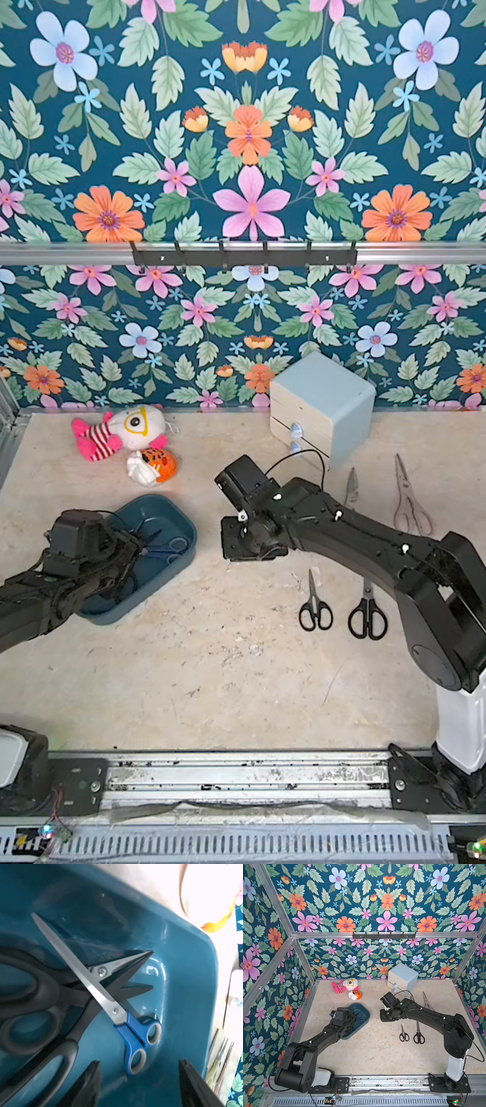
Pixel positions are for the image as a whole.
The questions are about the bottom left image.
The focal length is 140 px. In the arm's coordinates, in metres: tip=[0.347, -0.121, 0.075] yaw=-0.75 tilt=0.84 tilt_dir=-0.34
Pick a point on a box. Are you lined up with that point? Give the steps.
Box: pixel (184, 967)
Going straight down, the gripper lands at: (99, 1035)
Gap right in the image ≈ 0.081 m
Gap up in the image ≈ 0.057 m
Image right, in the arm's axes = (cos(yaw), sin(yaw)) = (cos(-0.75), sin(-0.75)) = (0.732, -0.682)
Image up, in the arm's axes = (-sin(yaw), cos(yaw)) = (0.682, 0.732)
Move = gap right * image right + gap up * image up = 0.081 * (0.732, -0.682) + 0.057 * (0.682, 0.732) = (0.098, -0.014) m
Goal = tip + move = (0.347, -0.121) + (0.098, -0.014) = (0.445, -0.135) m
Length of the move = sqrt(0.098^2 + (-0.014)^2) = 0.099 m
Lined up (within 0.02 m)? 0.099 >= 0.02, so no
